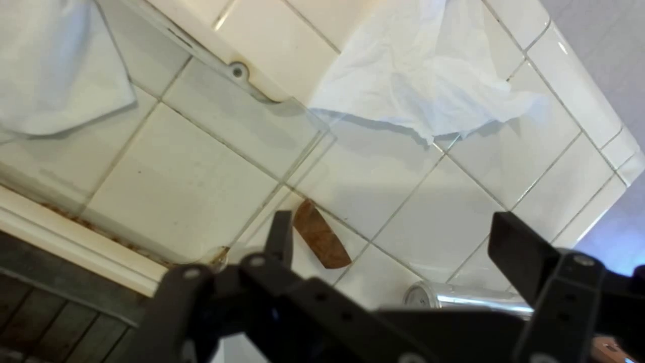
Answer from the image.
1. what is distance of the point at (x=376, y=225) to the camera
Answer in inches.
Its depth is about 14.0 inches.
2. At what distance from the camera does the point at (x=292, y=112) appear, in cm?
The point at (x=292, y=112) sits about 29.7 centimeters away.
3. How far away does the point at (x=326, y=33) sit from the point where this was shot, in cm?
Close to 28.5 centimeters.
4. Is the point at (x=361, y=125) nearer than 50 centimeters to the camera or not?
yes
